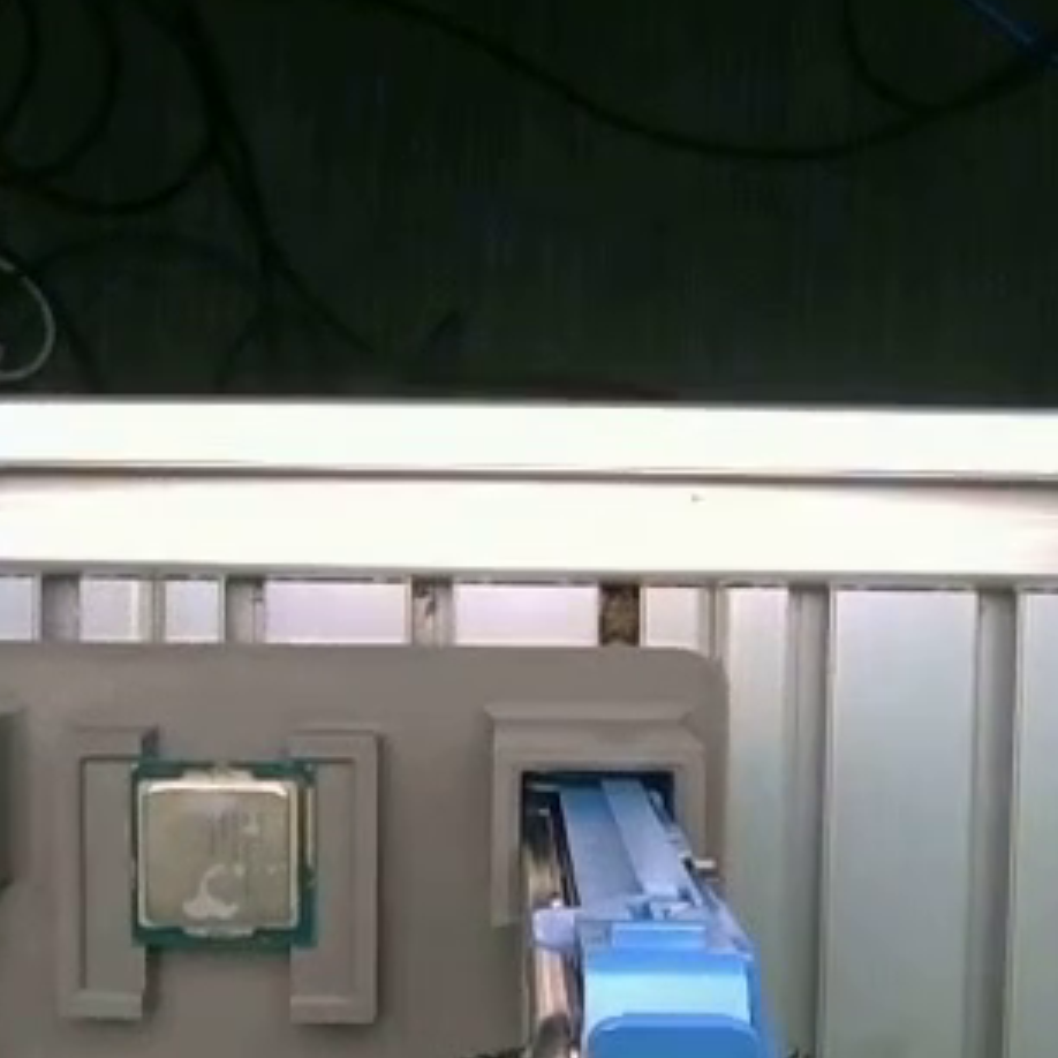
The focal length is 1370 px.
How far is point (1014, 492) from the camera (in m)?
0.287
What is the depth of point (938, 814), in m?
0.289
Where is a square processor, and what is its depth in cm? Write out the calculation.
Location: (223, 831)
Edge pixels: (223, 765), (223, 942)
Span in pixels = 942 − 765 = 177 px
Real span ≈ 3.6 cm
Depth = focal length × real span / span in pixels = 1370 × 3.6 / 177 = 27.9 cm
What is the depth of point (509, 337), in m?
1.094
